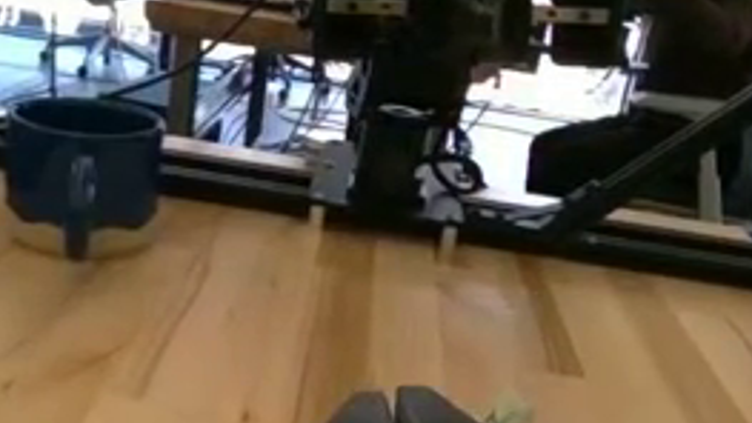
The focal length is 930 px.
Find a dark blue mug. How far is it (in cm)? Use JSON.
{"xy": [84, 144], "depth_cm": 58.7}
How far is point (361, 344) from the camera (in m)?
0.558
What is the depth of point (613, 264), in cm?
77.0
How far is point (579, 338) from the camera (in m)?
0.615
